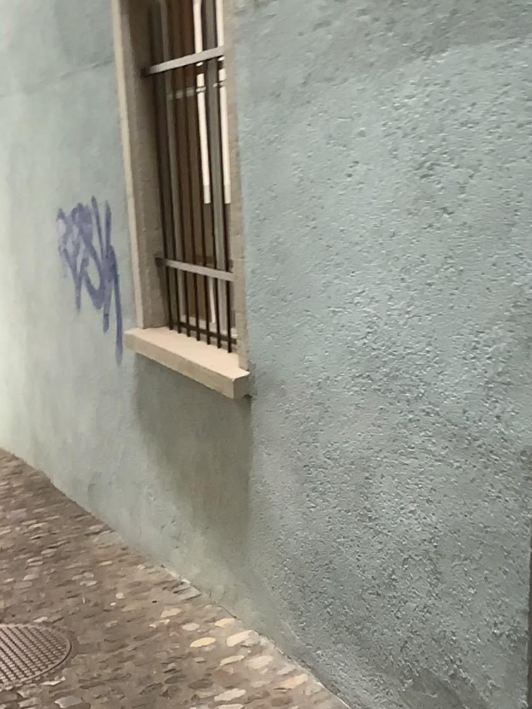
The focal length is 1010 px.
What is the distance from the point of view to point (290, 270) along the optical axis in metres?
3.33

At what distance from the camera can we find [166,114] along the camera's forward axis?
444 cm

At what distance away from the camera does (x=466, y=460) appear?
2484 millimetres

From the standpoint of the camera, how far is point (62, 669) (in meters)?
3.70

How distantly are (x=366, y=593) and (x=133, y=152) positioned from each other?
250 centimetres

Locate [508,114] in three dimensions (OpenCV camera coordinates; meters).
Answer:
(0.52, -0.51, 2.19)

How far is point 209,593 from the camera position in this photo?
4.31 metres

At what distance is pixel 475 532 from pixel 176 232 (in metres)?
2.39

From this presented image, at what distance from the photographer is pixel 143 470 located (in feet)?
16.1

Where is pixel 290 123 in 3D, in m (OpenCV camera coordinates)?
(0.08, -0.71, 3.21)

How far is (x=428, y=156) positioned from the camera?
2507 millimetres

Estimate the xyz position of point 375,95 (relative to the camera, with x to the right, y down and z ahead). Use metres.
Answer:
(0.29, -0.68, 2.71)

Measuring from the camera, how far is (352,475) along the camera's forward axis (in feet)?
9.99

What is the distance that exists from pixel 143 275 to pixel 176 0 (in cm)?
118

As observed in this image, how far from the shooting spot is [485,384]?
7.80 feet

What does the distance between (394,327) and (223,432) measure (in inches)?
58.5
